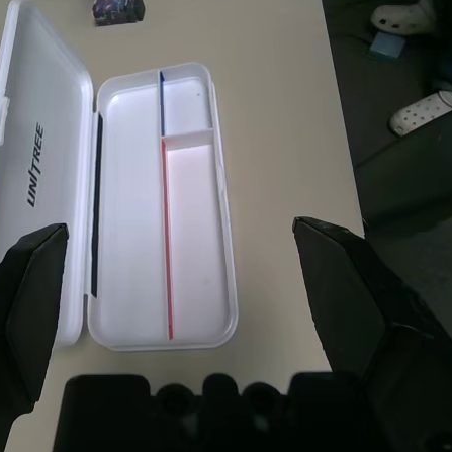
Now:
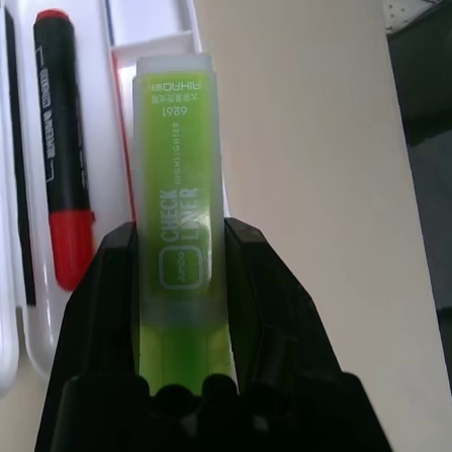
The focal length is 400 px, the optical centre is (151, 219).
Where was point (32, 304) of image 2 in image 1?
[94, 296]
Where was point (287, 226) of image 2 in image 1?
[271, 254]
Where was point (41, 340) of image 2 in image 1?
[97, 321]
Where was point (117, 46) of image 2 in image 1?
[165, 136]
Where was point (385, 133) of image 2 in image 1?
[343, 196]
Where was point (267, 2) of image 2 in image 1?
[266, 111]
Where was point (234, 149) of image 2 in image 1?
[238, 202]
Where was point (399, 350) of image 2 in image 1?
hidden
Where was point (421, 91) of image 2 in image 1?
[420, 180]
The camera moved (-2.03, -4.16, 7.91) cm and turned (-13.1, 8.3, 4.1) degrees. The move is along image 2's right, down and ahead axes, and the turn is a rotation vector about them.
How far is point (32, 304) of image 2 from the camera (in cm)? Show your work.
Same point in image 1: (94, 296)
Lens distortion: small
Corrected for the turn = (94, 296) rotated by (13.1, -8.3, -4.1) degrees = (37, 210)
Disparity in y = 210 − 304 = -94 px
Pixels from centre = 210 − 219 = -9 px
Depth = (focal length × move down − pixels from centre × move ahead) ÷ disparity = (400 × (-4.16) − (-9) × 7.91) ÷ (-94) = (-1664 − (-71.19)) ÷ (-94) = -1592.81 ÷ (-94) = 16.9 cm
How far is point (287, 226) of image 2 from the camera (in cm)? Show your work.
Same point in image 1: (271, 254)
Lens distortion: small
Corrected for the turn = (271, 254) rotated by (13.1, -8.3, -4.1) degrees = (209, 156)
Disparity in x = 209 − 287 = -78 px
Pixels from centre = 209 − 151 = 58 px
Depth = (focal length × move right − pixels from centre × move ahead) ÷ disparity = (400 × (-2.03) − 58 × 7.91) ÷ (-78) = (-812 − 458.78) ÷ (-78) = -1270.78 ÷ (-78) = 16.3 cm
